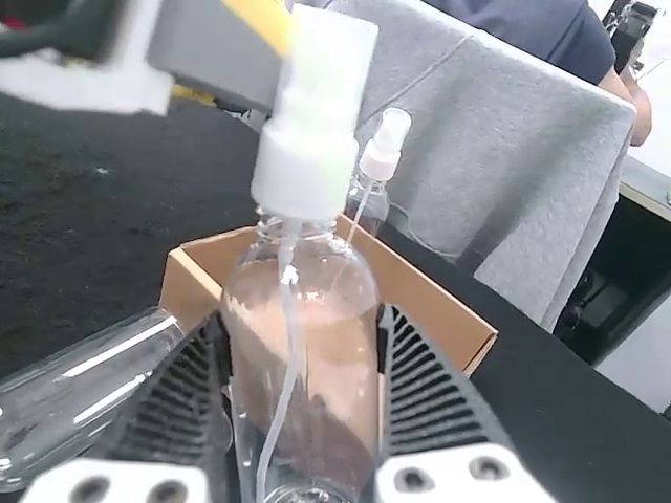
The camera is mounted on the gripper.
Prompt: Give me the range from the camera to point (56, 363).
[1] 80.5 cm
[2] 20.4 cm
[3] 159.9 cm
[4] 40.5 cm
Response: [2]

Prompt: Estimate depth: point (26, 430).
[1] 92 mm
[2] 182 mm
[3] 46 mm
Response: [2]

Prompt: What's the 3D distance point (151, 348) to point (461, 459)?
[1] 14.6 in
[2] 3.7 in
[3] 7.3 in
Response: [3]

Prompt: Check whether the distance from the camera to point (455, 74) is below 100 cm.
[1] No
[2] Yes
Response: [2]

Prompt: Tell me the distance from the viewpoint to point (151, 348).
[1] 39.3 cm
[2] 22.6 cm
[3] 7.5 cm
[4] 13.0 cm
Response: [2]

